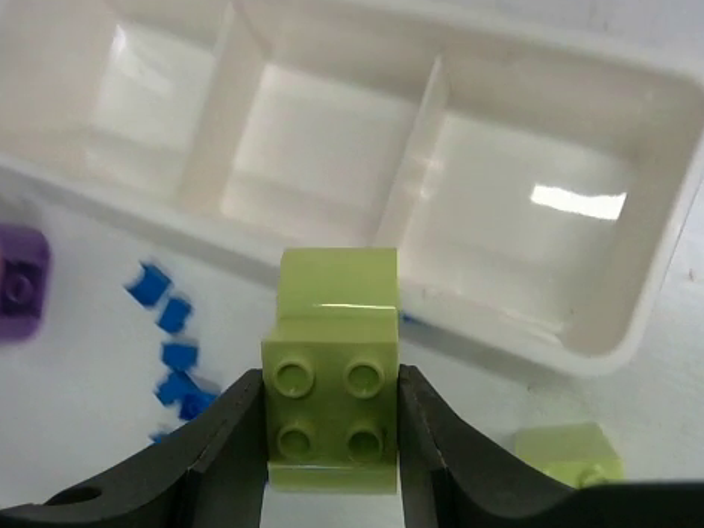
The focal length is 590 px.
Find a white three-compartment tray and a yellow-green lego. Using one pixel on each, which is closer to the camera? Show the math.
White three-compartment tray: at (251, 112), depth ~ 26.8 cm
Yellow-green lego: at (330, 352), depth ~ 13.6 cm
Depths: 13.6 < 26.8
Closer: yellow-green lego
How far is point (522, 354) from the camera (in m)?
0.18
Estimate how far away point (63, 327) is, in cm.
30.0
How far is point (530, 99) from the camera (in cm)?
21.7
